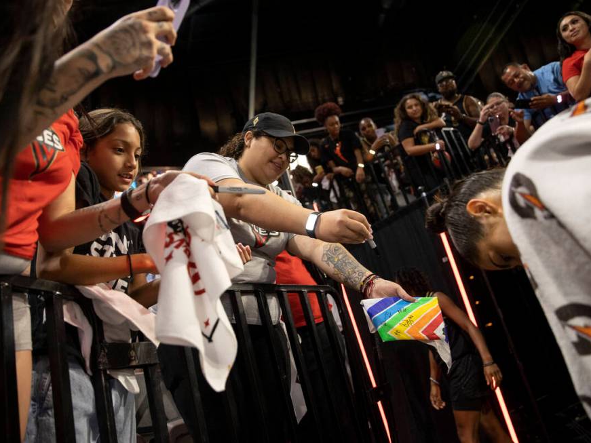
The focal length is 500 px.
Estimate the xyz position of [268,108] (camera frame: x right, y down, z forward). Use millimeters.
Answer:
(-593, -2486, 10981)

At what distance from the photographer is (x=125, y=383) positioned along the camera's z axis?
68.0 inches

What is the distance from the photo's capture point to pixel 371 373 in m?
5.70

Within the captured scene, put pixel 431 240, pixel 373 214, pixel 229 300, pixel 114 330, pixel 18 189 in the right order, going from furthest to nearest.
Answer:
pixel 373 214, pixel 431 240, pixel 229 300, pixel 114 330, pixel 18 189

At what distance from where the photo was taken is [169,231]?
147 cm

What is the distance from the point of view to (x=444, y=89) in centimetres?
599

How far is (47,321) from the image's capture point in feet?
4.86

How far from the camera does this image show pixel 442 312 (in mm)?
4691

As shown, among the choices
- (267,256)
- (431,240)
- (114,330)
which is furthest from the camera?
(431,240)

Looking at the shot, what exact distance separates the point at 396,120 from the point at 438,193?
1.31 metres

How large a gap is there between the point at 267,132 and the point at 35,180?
132 cm

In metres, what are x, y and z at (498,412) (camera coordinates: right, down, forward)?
(2.00, 1.88, 4.87)

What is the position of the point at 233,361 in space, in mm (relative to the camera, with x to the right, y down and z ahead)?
(-169, 380, 1361)

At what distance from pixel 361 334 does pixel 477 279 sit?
5.09ft

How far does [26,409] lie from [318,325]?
1625mm

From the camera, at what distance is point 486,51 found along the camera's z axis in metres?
9.75

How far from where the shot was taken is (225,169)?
7.63 ft

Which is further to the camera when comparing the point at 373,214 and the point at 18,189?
the point at 373,214

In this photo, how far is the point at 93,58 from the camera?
1.26m

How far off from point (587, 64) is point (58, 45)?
156 inches

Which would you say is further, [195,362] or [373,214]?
[373,214]

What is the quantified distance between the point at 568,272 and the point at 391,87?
1031 cm
